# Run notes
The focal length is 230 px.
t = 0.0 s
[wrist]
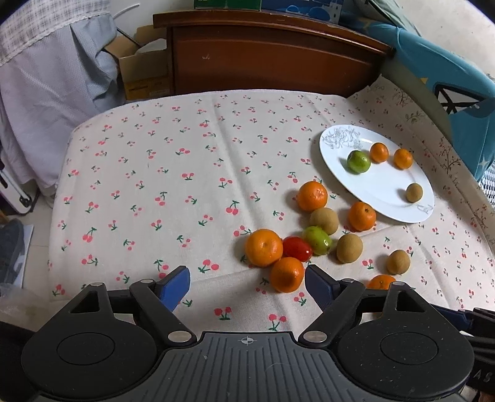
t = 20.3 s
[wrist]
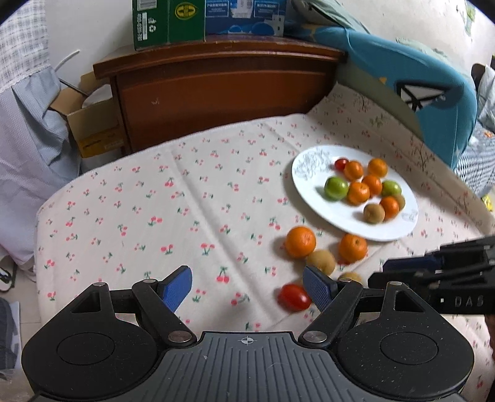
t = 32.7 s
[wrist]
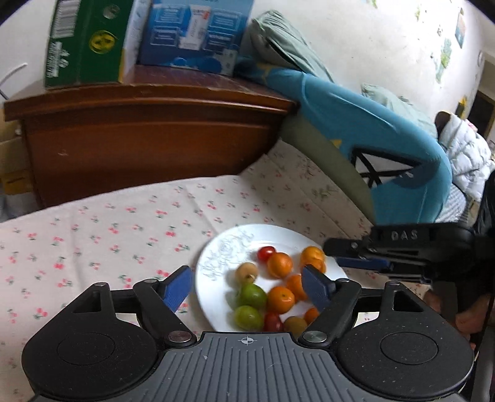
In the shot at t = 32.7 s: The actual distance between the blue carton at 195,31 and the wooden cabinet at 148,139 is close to 12.4 in.
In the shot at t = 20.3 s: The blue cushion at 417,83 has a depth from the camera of 10.4 in.
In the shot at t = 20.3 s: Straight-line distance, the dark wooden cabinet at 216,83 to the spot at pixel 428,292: 16.3 in.
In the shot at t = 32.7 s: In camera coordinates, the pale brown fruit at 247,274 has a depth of 9.6 in.
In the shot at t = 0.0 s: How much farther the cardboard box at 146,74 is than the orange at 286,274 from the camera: 10.9 in.
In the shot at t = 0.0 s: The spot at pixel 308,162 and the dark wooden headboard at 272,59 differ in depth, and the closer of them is the spot at pixel 308,162.
